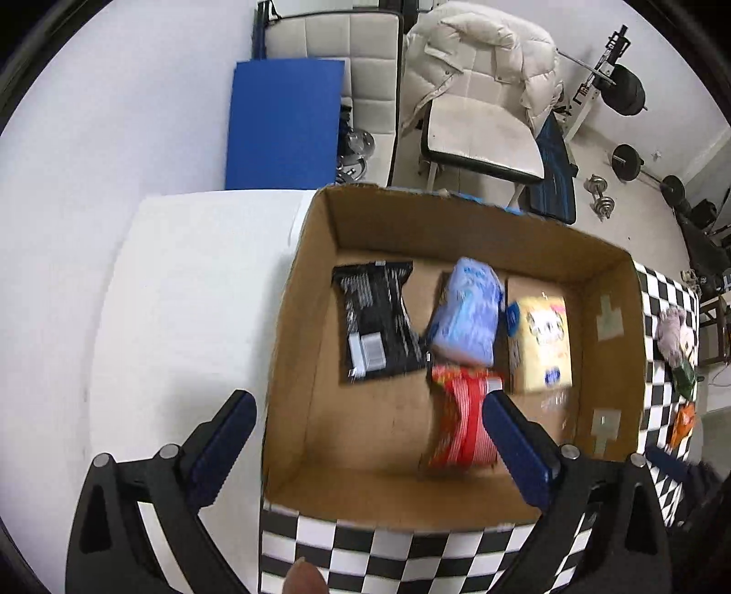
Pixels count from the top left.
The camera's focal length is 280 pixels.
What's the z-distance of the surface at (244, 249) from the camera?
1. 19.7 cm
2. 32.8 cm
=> 2
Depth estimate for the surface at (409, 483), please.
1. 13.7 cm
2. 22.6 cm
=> 2
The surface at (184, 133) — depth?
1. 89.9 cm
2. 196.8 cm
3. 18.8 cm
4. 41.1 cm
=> 4
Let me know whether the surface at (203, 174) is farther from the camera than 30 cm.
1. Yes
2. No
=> 1
